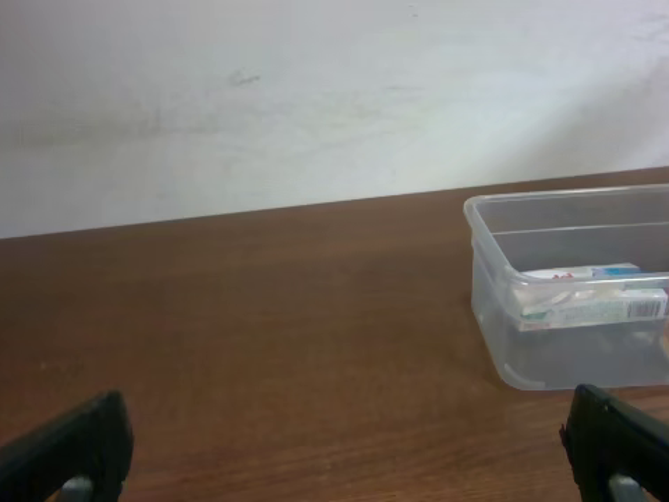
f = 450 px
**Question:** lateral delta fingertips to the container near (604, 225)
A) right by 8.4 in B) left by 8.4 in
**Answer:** A

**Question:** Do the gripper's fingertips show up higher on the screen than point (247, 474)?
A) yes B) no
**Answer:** A

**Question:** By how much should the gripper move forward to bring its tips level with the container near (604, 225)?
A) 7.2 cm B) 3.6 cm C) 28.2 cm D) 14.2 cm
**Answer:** C

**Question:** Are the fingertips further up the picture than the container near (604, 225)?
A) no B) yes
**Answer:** A

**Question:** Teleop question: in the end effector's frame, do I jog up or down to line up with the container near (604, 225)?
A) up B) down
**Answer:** B

